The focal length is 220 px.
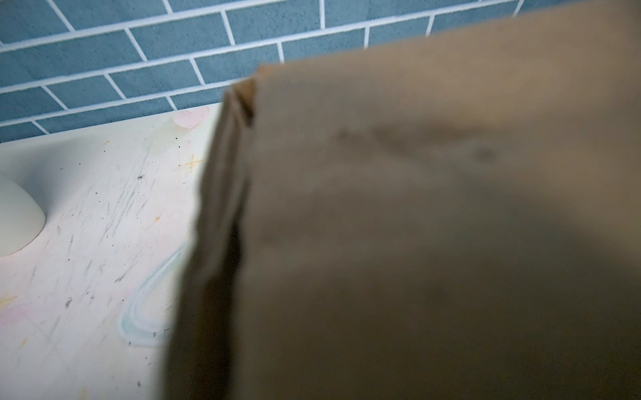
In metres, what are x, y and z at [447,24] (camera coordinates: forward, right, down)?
(0.327, 0.198, -0.264)

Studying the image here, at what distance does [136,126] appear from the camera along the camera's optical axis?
32.3 cm

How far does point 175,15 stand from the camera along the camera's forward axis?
0.927 feet

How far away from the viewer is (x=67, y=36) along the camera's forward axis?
285 mm

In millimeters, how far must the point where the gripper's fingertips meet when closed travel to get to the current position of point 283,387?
24

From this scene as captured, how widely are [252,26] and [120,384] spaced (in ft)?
1.252

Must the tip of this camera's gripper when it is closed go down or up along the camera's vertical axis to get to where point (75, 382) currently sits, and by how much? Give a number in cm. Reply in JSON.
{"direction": "down", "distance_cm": 5.9}

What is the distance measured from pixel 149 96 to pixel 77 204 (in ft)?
0.627

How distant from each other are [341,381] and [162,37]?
0.411 meters

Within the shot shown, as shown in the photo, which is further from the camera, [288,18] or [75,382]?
[288,18]

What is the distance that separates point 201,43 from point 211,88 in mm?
58

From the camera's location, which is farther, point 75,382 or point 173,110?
point 173,110

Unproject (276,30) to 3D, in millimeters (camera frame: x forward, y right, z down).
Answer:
(307, -48, -240)

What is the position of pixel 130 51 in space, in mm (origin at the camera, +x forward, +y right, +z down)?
(305, -246, -213)

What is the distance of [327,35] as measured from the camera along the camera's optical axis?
31.9cm

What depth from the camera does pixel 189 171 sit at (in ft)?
0.868

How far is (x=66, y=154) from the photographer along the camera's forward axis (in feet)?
1.006

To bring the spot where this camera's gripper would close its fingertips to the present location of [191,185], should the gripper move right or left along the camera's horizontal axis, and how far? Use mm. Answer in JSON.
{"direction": "left", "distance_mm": 134}

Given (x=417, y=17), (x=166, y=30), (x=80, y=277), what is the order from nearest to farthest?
(x=80, y=277)
(x=166, y=30)
(x=417, y=17)

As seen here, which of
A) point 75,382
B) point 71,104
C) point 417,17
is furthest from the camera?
point 71,104

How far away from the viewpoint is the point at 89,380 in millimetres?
160

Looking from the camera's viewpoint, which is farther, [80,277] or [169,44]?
[169,44]

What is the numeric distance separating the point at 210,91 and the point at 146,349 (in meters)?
0.342

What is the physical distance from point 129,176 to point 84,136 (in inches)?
5.38

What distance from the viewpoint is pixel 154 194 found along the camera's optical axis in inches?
9.85

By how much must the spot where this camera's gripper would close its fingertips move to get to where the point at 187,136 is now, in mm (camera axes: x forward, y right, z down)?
(204, -165, -152)

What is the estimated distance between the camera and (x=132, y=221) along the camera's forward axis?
0.234m
